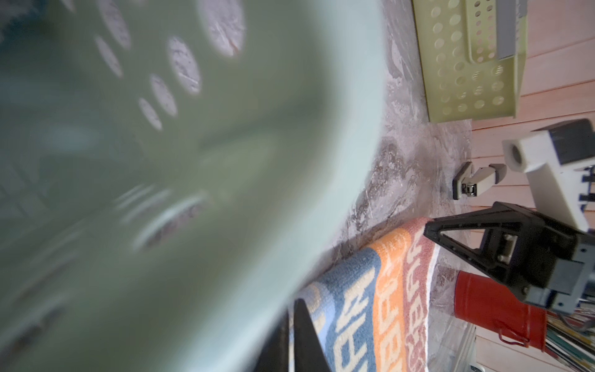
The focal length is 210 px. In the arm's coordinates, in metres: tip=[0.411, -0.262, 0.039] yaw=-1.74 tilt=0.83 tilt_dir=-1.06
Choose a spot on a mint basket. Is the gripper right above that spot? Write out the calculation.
Mint basket: pixel (161, 161)
Going straight down, the gripper lands at: (259, 292)
Gap right in the picture ≈ -0.046 m
Gap up in the picture ≈ 0.062 m
Picture right, in the arm's axes = (cos(yaw), sin(yaw)) = (cos(-1.74), sin(-1.74)) = (-0.168, -0.986)
Picture up, in the arm's axes = (-sin(yaw), cos(yaw)) = (0.986, -0.168)
Move = gap right * picture right + gap up * picture up = -0.046 * (-0.168, -0.986) + 0.062 * (0.986, -0.168) = (0.069, 0.035) m
Goal = tip + move = (0.411, -0.262) + (0.069, 0.035) = (0.480, -0.227) m
Length of the move = sqrt(0.069^2 + 0.035^2) = 0.077 m
Lined up (within 0.02 m)? 0.077 >= 0.02, so no
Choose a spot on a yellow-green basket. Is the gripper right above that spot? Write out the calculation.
Yellow-green basket: pixel (466, 64)
Going straight down, the gripper lands at: (259, 292)
Gap right in the picture ≈ 0.239 m
Gap up in the picture ≈ 0.186 m
Picture right, in the arm's axes = (cos(yaw), sin(yaw)) = (cos(-1.74), sin(-1.74)) = (-0.168, -0.986)
Picture up, in the arm's axes = (-sin(yaw), cos(yaw)) = (0.986, -0.168)
Move = gap right * picture right + gap up * picture up = 0.239 * (-0.168, -0.986) + 0.186 * (0.986, -0.168) = (0.143, -0.267) m
Goal = tip + move = (0.411, -0.262) + (0.143, -0.267) = (0.554, -0.529) m
Length of the move = sqrt(0.143^2 + (-0.267)^2) = 0.303 m
Lined up (within 0.02 m)? 0.303 >= 0.02, so no
